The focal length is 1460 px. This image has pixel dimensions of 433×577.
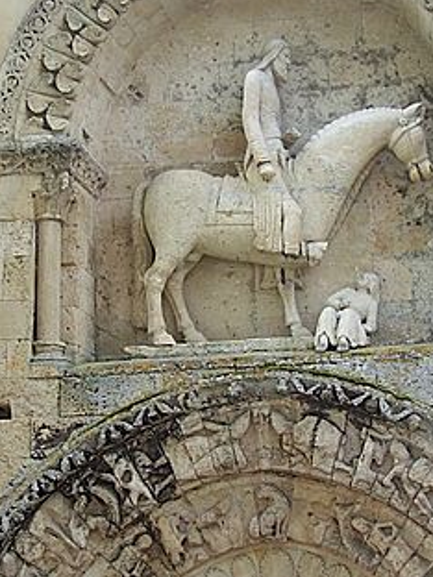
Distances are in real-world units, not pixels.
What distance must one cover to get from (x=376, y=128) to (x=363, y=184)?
1.07ft

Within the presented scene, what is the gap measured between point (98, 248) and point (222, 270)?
0.74 metres

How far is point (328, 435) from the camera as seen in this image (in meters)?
7.37

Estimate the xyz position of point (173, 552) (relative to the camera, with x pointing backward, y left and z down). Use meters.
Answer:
(-7.52, 0.23, 1.37)

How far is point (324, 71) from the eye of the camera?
8.47 metres

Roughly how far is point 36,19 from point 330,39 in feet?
5.54

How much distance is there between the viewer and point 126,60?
859cm

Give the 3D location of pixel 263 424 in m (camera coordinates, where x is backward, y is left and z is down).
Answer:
(-7.47, -0.24, 0.70)

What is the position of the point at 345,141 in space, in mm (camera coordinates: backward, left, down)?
(-8090, -710, -810)

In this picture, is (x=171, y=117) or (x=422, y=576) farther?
(x=171, y=117)

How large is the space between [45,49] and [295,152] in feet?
4.96

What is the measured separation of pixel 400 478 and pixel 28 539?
193cm

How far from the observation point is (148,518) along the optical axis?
753 centimetres

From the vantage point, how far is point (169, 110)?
8623 millimetres

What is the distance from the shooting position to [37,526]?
24.6ft

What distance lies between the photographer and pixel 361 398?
7.29 meters

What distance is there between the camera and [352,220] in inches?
324

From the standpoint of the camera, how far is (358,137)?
808cm

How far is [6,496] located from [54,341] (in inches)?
34.6
